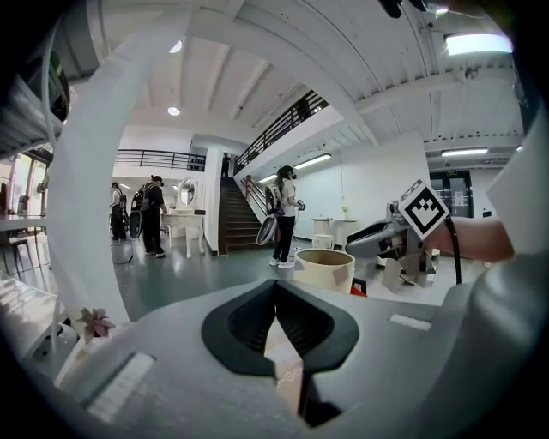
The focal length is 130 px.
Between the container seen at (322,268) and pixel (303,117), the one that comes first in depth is the container seen at (322,268).
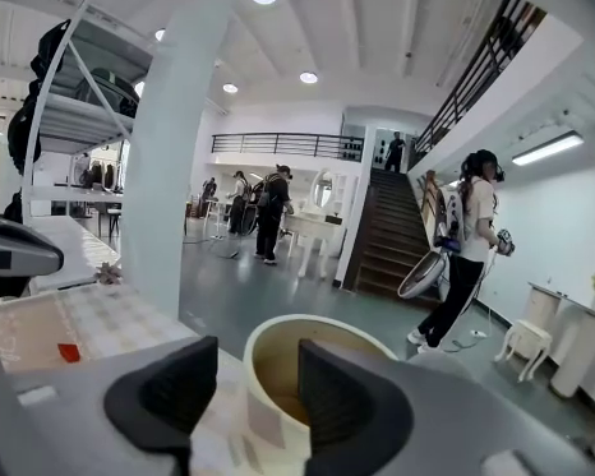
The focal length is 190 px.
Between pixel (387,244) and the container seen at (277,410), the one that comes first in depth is the container seen at (277,410).
